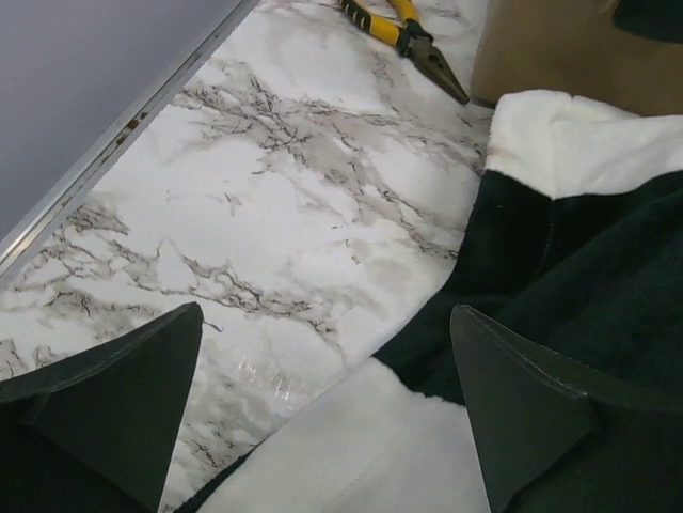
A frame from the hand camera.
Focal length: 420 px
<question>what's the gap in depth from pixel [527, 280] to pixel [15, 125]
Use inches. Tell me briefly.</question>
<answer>Pixel [15, 125] sits 1.4 in further back.</answer>
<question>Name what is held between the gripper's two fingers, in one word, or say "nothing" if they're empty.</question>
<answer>Nothing</answer>
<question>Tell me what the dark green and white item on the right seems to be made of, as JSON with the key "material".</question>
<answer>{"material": "soft fabric"}</answer>
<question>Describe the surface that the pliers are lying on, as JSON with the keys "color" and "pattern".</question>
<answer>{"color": "white with grey veins", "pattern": "marble"}</answer>
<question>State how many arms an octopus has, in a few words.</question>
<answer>Eight arms</answer>
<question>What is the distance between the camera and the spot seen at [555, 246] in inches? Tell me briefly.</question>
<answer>The spot seen at [555, 246] sits about 8.7 in away.</answer>
